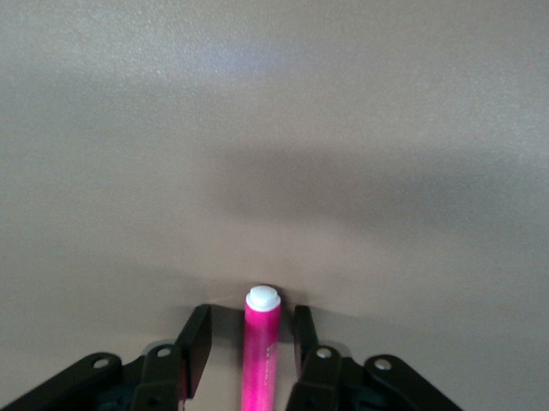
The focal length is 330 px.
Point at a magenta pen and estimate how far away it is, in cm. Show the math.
Location: (262, 347)
Opposite edges: (244, 347), (277, 348)
Span in pixels = √((277 − 244)² + (348 − 347)²) = 33 px
Real span ≈ 1.5 cm
Depth = focal length × real span / span in pixels = 330 × 1.5 / 33 = 15.0 cm
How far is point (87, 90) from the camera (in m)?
0.133
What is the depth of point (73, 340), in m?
0.165
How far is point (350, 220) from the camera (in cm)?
13.9
